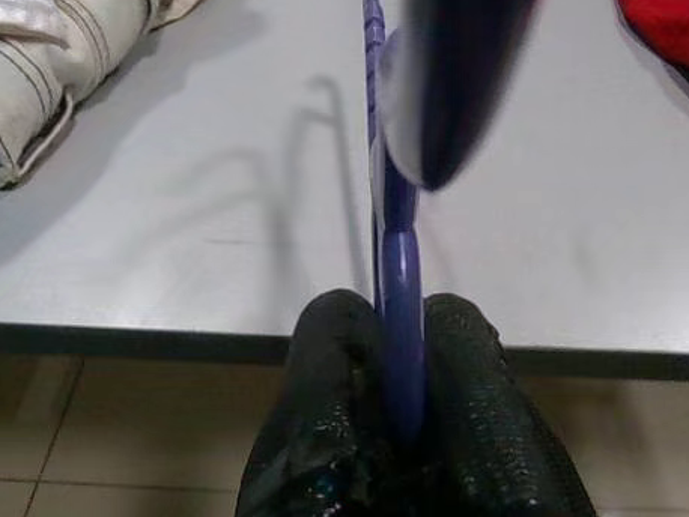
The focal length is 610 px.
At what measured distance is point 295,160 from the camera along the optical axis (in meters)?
0.229

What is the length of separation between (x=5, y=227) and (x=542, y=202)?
0.189 meters

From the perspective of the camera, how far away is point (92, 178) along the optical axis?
0.723ft

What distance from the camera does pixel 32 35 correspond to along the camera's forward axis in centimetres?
22.3

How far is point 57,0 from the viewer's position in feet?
0.782

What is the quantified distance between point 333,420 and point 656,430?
1.034 meters

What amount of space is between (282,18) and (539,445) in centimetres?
27.5

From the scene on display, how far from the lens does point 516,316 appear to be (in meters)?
0.189

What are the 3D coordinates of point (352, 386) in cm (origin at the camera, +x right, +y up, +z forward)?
(0.1, -1.5, 7.0)

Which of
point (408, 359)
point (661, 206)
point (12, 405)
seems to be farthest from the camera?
point (12, 405)

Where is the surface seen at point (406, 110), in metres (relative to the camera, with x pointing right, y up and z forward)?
(0.007, 0.016, 0.064)

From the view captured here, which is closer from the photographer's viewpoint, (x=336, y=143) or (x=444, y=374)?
(x=444, y=374)

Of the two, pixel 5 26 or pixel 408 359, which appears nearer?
pixel 408 359

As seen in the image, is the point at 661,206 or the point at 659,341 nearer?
the point at 659,341

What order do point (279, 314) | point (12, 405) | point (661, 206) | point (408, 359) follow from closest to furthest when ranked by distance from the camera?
point (408, 359) → point (279, 314) → point (661, 206) → point (12, 405)

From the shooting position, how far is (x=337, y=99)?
0.254 meters

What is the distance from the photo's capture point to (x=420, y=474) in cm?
6.5

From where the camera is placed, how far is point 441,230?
21.3 cm

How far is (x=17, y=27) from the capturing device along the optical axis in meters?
0.214

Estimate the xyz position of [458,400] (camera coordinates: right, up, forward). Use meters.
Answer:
(0.013, -0.016, 0.067)

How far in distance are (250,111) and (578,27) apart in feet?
0.615

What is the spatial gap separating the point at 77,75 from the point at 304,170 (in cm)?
10.0

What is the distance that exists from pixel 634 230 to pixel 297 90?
0.472 feet
